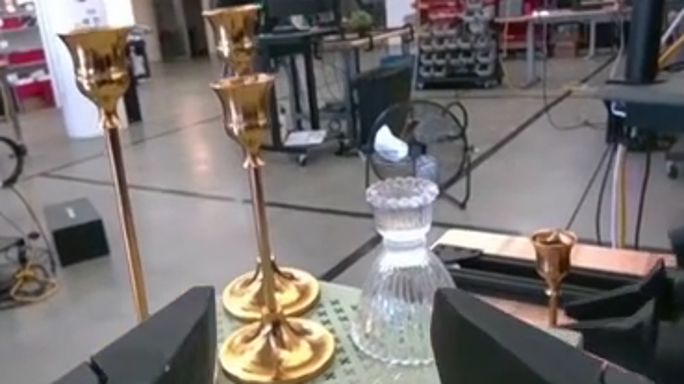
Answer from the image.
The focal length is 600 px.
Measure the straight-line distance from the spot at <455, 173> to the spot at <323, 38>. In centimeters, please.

approximately 164.9 centimeters

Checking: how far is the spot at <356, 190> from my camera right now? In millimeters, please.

approximately 3867 millimeters

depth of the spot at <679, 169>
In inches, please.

approximately 148.4 inches

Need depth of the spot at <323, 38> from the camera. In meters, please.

approximately 4.616 meters

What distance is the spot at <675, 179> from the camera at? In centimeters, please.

approximately 363.4 centimeters

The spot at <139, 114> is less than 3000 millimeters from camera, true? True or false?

false

